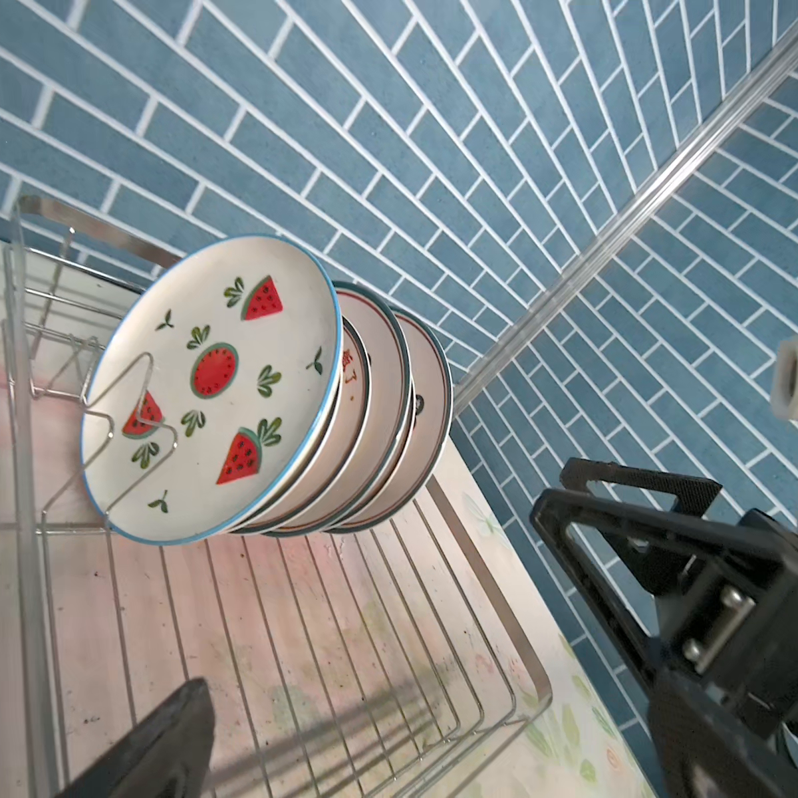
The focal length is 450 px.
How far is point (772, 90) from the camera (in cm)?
68.3
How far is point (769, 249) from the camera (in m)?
0.657
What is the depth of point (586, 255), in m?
0.805
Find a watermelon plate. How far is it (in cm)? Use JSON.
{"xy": [216, 386], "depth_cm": 30.8}
